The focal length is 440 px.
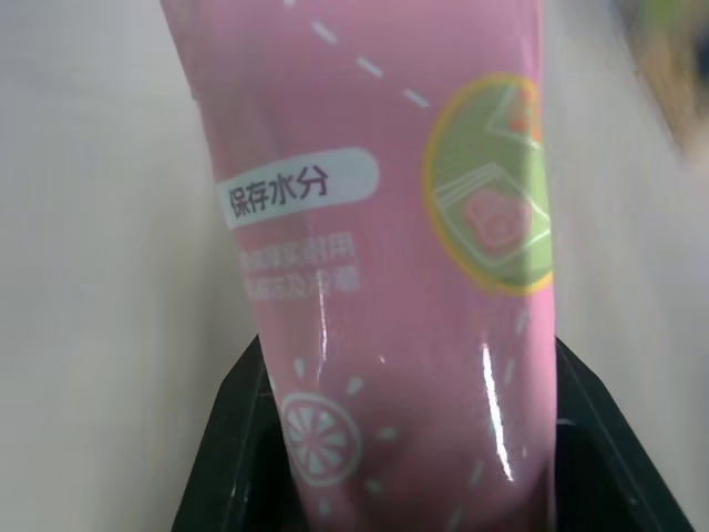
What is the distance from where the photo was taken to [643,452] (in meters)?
0.061

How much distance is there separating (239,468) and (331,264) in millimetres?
29

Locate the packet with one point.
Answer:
[388,277]

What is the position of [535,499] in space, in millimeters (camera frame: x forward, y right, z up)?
(60, 25, -32)

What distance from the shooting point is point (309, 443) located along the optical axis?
5.9 centimetres

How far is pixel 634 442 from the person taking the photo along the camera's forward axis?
0.201ft

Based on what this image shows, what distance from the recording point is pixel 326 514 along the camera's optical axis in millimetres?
60

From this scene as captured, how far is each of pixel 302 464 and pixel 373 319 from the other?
0.073 ft

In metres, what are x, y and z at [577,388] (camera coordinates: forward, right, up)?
(0.067, 0.035, -0.019)

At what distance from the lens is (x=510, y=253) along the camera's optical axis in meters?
0.058

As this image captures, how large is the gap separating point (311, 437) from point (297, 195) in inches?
1.28

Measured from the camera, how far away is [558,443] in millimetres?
63

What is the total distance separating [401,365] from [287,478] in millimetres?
25

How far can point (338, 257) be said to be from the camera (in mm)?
59

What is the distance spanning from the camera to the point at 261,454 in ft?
0.193
